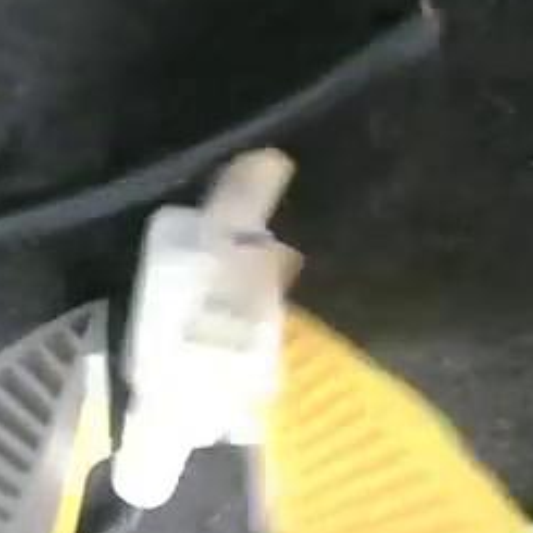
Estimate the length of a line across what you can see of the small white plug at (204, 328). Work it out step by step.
Physical size: about 1.6 cm
Edges: (132, 315), (280, 342)
Size in pixels = sqrt((280 - 132)^2 + (342 - 315)^2) = 150 px
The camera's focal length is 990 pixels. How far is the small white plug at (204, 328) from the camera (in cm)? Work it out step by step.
Distance from the camera = focal length * physical size / size in pixels = 990 * 1.6 / 150 = 10.6 cm
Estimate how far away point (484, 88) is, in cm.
10.4
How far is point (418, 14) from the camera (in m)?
0.099
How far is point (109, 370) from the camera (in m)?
0.113
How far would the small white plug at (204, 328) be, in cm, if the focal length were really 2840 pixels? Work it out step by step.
Distance from the camera = focal length * physical size / size in pixels = 2840 * 1.6 / 150 = 30.3 cm
